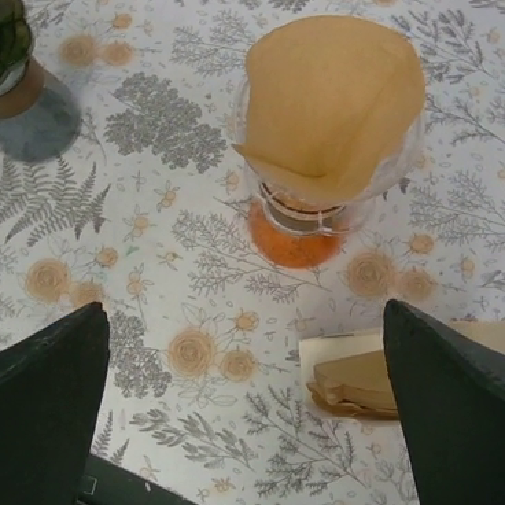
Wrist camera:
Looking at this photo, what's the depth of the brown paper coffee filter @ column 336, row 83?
approx. 31.8 cm

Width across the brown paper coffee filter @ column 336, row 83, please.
approx. 8.5 cm

